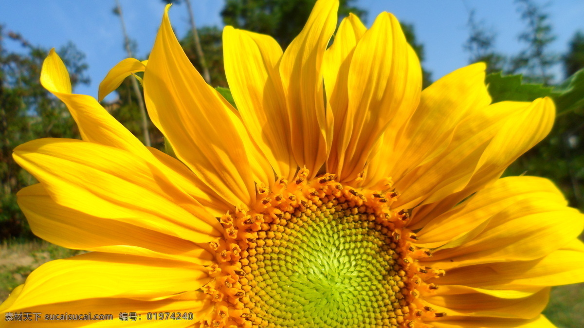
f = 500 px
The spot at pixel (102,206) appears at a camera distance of 19.3 centimetres.
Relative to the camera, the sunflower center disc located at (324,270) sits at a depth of 23.8 centimetres.
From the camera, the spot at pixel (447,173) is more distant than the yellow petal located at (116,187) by 3.1 centimetres.
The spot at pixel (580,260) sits 22.1 centimetres from the camera.
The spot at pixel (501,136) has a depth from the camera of 20.9 centimetres.
